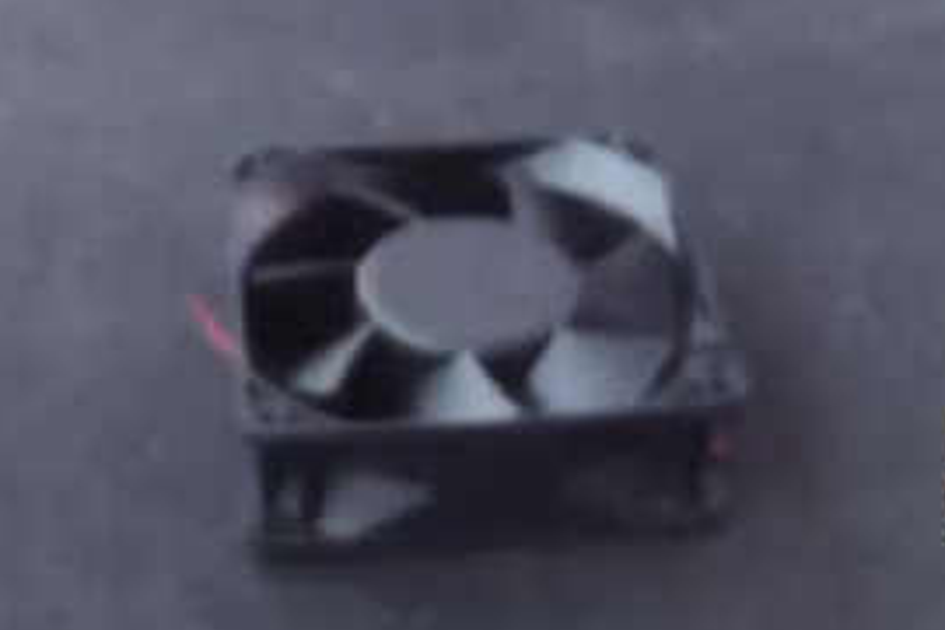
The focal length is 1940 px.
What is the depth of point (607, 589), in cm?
34.3
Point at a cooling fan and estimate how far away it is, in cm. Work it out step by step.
Location: (484, 334)
Endpoints: (239, 355), (721, 327)
Apparent size = sqrt((721 - 239)**2 + (355 - 327)**2) = 483 px
Physical size ~ 9.2 cm
Depth = focal length * physical size / apparent size = 1940 * 9.2 / 483 = 37.0 cm
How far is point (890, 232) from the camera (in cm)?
43.5
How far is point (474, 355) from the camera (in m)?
0.36
